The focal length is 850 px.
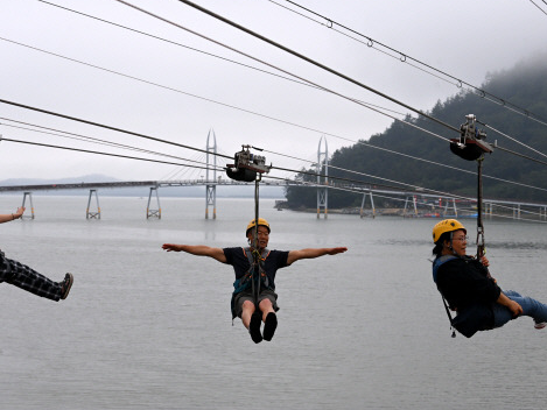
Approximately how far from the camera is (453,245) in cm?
1155

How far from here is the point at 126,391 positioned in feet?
120

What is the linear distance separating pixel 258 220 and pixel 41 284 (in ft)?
14.0

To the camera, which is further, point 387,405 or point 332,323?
point 332,323

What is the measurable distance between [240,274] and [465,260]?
11.0 ft

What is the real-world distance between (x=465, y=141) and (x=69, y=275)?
6728mm

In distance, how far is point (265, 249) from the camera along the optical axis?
12768 mm

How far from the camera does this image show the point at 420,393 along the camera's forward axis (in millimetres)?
37803

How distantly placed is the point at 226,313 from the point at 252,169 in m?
44.6

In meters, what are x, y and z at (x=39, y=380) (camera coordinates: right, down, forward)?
(-10.67, 7.99, 38.43)

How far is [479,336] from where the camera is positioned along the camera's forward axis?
52.5 metres

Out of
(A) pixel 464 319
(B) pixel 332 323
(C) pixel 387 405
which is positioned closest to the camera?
(A) pixel 464 319

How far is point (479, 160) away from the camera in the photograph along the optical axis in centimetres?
1269

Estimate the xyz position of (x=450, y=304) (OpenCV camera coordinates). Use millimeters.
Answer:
(2572, 1447, 12235)

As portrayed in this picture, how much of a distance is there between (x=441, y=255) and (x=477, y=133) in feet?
8.68

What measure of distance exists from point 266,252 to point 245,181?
4.16ft

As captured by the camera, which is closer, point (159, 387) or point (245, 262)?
point (245, 262)

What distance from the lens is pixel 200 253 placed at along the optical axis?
12404 mm

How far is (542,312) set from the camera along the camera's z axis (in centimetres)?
1196

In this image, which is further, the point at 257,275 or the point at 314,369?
the point at 314,369

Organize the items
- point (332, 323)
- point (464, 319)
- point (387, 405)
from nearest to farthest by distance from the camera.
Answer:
point (464, 319) < point (387, 405) < point (332, 323)

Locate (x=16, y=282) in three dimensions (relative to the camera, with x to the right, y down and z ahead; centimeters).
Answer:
(-418, 127, 1378)

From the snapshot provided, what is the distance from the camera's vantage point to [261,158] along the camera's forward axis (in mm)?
13798
